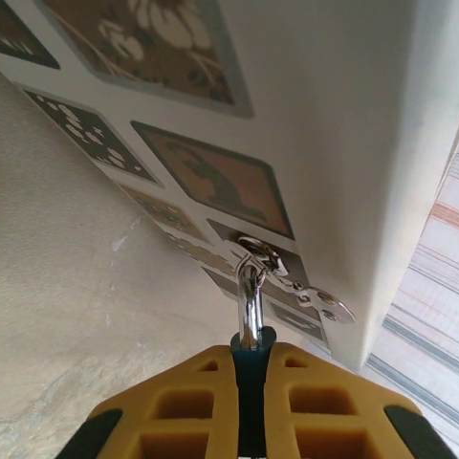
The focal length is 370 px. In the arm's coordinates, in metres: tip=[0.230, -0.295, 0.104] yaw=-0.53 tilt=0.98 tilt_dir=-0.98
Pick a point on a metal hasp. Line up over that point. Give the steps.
Metal hasp: at (327, 304)
Spot straight below the gripper: (50, 214)
Error right in the image ~ 0.025 m
Error up in the image ~ 0.003 m
Image right, in the arm's axes = (cos(yaw), sin(yaw)) = (cos(-0.53), sin(-0.53)) = (0.863, -0.506)
Image up, in the arm's axes = (-sin(yaw), cos(yaw)) = (0.506, 0.863)
Move = error right * image right + error up * image up = 0.025 * (0.863, -0.506) + 0.003 * (0.506, 0.863) = (0.023, -0.010) m
Goal = tip + move = (0.230, -0.295) + (0.023, -0.010) = (0.253, -0.305) m
Length of the move = sqrt(0.023**2 + (-0.010)**2) = 0.025 m
Lined up before the move (within 0.02 m)? 0.025 >= 0.02, so no
